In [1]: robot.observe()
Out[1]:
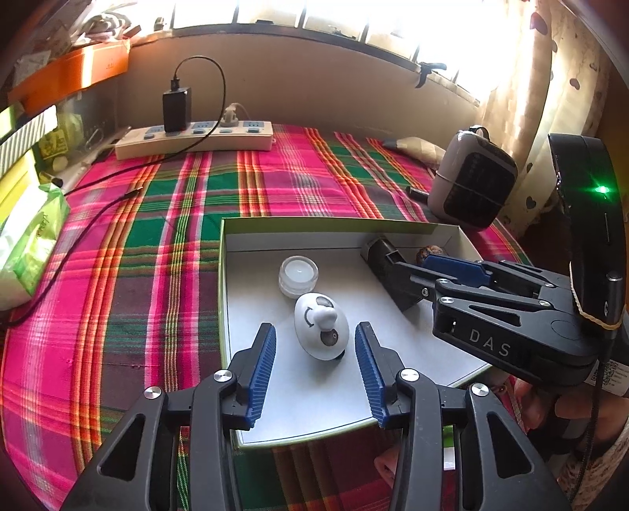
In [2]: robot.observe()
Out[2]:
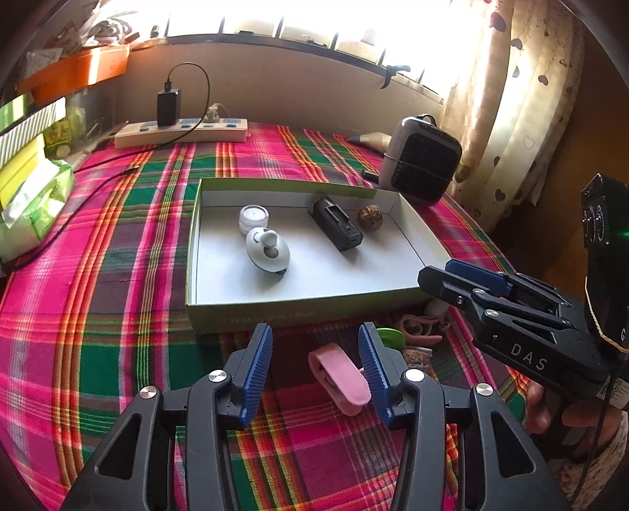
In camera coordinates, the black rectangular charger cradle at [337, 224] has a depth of 0.234 m.
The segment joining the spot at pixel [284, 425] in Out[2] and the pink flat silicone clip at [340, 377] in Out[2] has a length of 0.046 m.
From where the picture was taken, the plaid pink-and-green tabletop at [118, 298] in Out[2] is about 0.141 m away.
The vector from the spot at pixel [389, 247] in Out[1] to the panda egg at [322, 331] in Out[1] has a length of 0.099 m.
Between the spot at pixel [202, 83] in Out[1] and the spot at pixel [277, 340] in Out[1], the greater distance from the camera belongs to the spot at pixel [202, 83] in Out[1].
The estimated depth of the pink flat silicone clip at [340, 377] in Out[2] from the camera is 0.132 m.
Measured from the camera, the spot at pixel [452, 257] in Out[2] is 0.297 m away.
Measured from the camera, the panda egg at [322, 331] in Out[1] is 0.138 m away.
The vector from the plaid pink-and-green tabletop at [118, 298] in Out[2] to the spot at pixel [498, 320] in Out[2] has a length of 0.240 m.
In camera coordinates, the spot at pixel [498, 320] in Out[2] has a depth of 0.085 m.
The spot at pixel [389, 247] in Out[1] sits 0.197 m from the camera.
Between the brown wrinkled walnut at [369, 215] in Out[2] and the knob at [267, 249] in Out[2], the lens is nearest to the knob.
